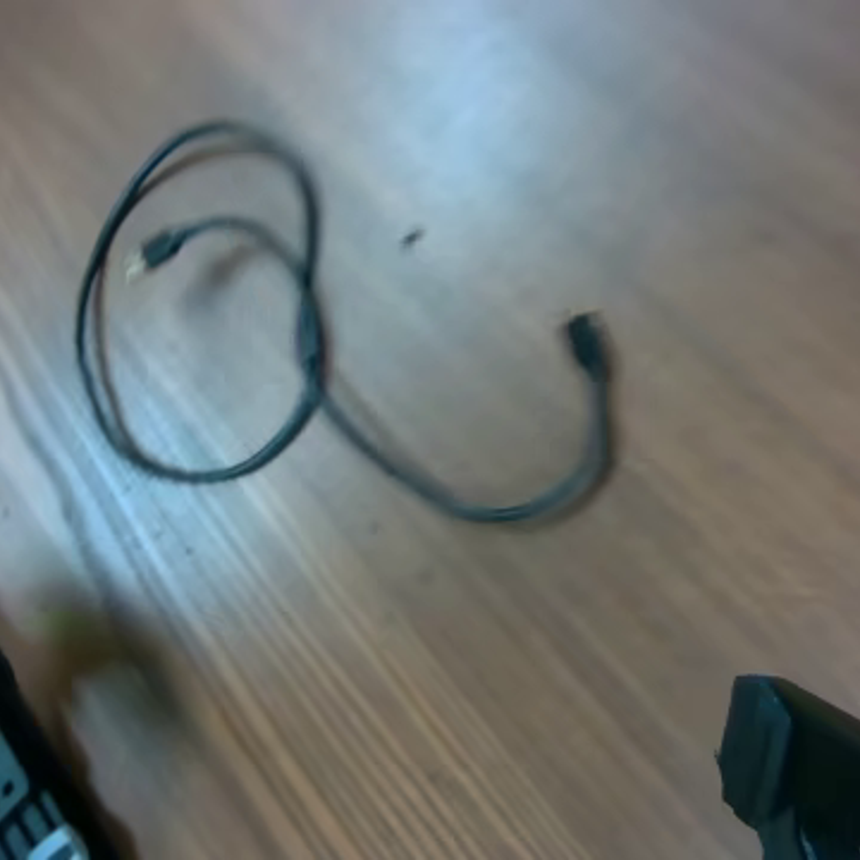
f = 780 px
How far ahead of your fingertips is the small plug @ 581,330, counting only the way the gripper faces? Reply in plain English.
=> The small plug @ 581,330 lies ahead of the gripper tips, along the gripper axis, by 0.250 metres.
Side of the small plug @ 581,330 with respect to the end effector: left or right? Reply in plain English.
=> To center on the small plug @ 581,330, the arm must translate right.
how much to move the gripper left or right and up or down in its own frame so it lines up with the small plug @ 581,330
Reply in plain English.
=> To center the small plug @ 581,330 on the tool axis, the gripper moves 0.090 metres right and 0.029 metres down.
